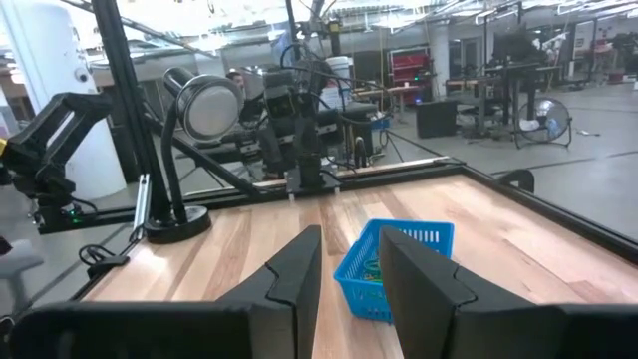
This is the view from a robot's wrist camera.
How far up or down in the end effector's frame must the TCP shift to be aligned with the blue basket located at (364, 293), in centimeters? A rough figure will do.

down: 17

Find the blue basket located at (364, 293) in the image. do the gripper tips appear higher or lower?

higher

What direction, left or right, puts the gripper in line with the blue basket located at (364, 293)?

right

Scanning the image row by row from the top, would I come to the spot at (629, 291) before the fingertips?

no

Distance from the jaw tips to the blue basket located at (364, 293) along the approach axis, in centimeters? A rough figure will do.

18

